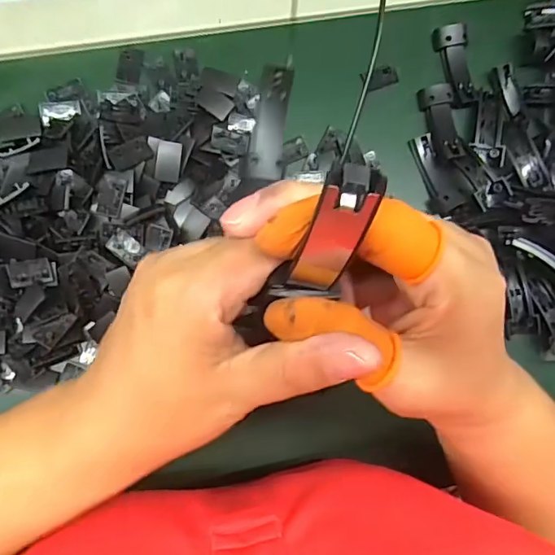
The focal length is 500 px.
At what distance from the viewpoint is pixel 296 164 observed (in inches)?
14.00

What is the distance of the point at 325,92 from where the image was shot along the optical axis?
36.4 cm

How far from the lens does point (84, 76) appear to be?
0.34m

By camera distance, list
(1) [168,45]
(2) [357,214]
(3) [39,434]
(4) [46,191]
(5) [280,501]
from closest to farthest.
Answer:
(2) [357,214] < (3) [39,434] < (5) [280,501] < (4) [46,191] < (1) [168,45]

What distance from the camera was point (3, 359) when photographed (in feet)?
1.02

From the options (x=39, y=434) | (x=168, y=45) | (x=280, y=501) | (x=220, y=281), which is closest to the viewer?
(x=220, y=281)

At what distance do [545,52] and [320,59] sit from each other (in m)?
0.17

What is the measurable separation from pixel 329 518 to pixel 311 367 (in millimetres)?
91

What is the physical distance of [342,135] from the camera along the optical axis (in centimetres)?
35.7

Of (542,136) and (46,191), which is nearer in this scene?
(46,191)

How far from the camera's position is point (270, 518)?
0.697 feet

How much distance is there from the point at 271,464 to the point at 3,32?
0.34 metres

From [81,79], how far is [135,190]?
0.09m

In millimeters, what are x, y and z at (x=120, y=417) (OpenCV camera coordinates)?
(-56, 51, 180)

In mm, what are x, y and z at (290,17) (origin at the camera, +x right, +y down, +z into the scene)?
(10, -190, 364)

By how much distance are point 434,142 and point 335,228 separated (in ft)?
0.83

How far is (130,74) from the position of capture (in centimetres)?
34.5

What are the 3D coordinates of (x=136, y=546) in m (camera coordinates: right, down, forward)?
(-0.057, 0.109, 0.202)

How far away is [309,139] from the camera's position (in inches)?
14.03

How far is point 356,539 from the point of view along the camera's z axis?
20.6cm

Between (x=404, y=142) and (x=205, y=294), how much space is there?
25.7 cm

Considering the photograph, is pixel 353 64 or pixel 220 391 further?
pixel 353 64
